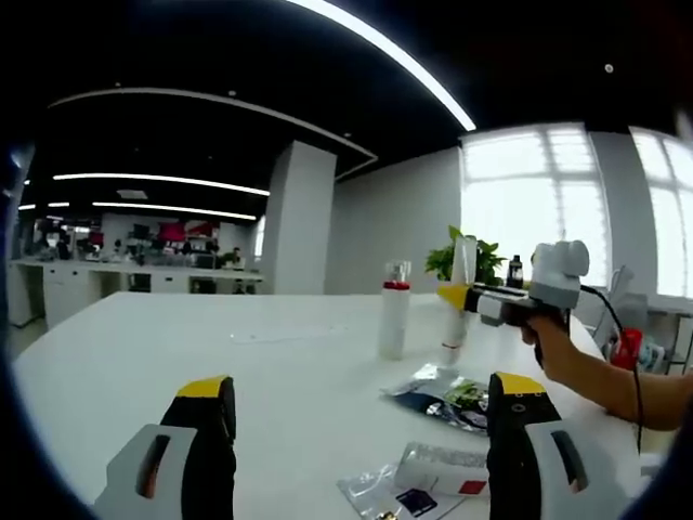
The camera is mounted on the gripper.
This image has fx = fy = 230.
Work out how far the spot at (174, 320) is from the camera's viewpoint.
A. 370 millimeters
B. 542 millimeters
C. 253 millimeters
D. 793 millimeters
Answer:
A.
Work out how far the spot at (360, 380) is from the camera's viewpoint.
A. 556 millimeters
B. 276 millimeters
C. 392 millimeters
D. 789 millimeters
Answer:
B.
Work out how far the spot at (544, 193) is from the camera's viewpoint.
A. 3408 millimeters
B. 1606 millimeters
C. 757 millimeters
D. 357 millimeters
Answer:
B.
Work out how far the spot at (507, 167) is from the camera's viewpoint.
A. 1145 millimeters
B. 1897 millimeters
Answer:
B.
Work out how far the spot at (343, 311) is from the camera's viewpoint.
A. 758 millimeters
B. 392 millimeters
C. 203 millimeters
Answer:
A.
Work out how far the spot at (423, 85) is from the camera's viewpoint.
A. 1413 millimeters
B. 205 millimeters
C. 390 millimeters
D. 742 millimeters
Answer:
A.
